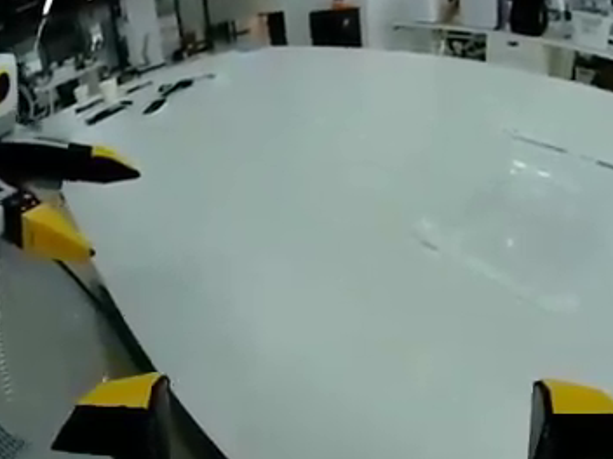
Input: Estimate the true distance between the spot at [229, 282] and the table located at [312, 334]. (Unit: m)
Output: 0.097 metres
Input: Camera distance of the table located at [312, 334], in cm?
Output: 26.5 centimetres
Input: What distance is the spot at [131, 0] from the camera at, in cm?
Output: 472.1 centimetres
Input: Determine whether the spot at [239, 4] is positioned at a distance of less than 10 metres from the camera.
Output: Yes
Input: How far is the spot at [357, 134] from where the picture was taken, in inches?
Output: 22.4 inches
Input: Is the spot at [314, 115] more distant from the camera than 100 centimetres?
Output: No
